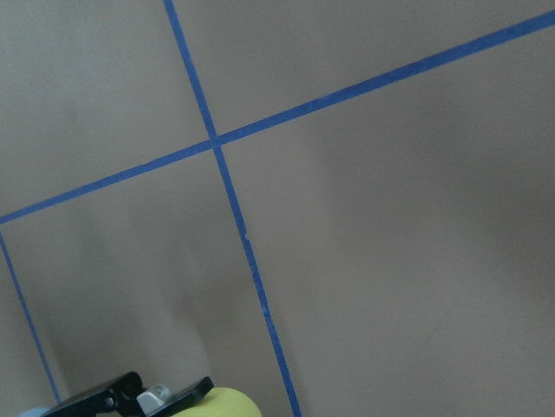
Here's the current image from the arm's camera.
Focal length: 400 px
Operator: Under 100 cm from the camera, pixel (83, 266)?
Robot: Yes.
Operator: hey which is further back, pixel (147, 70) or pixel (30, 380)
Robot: Pixel (30, 380).
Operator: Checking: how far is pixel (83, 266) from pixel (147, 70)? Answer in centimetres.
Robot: 27.1 cm.
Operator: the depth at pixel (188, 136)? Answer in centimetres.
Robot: 42.3 cm.
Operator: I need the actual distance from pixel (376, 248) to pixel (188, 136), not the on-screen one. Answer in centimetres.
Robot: 22.3 cm.
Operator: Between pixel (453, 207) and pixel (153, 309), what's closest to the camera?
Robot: Pixel (453, 207).
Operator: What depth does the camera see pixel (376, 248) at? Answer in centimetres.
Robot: 36.8 cm.
